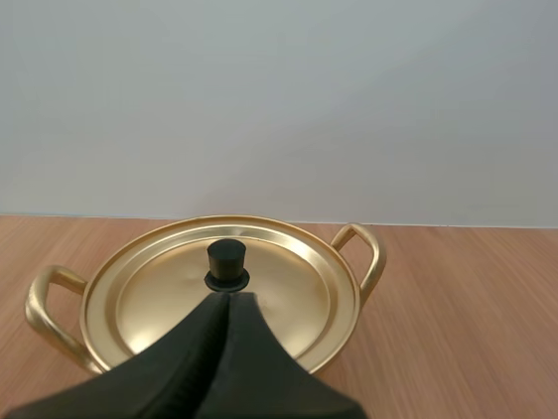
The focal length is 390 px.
Tell me how far into the scene the flat golden lid at (x=292, y=282) sits, measured from the camera. Answer in cm.
Answer:
25.6 centimeters
What is the direct line distance between the pale wooden counter at (x=486, y=312) and the round golden metal pot at (x=342, y=325) (cm)?
Answer:
18.5 centimeters
Compute the norm of the vector from the flat golden lid at (x=292, y=282) to the point at (x=241, y=38). Answer in cm.
Answer:
23.1 centimeters
Estimate the distance that separates the point at (x=162, y=141) and the point at (x=55, y=228). Answer in cm.
Answer:
15.8 centimeters
Let me know the depth of the round golden metal pot at (x=342, y=325). Answer in cm.
Answer:
21.5 centimeters
what is distance of the pale wooden counter at (x=486, y=312) to the camera
Answer in cm.
Answer:
33.1 centimeters
Tell me which of the point at (x=42, y=390) and the point at (x=70, y=222) is more distant from the lens.
Answer:
The point at (x=70, y=222)
